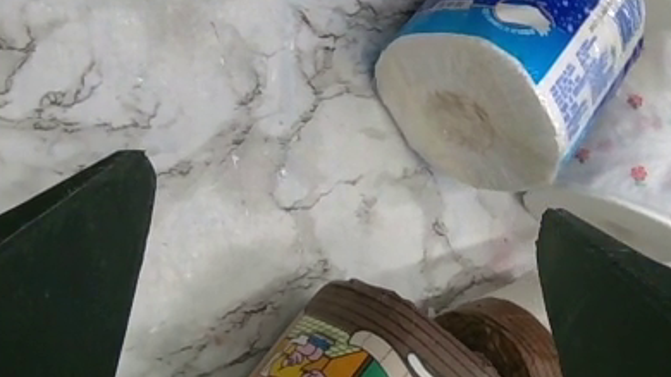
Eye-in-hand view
Question: In photo terms, if a rope tied to the white roll located at 637,176 is pulled leftwards, does the white roll located at 637,176 move toward the centre or away from the centre?
Answer: toward the centre

Question: Hooking the white roll located at 637,176 and towing it rightward across the picture would take it which way, away from the centre or toward the centre?
Answer: away from the centre

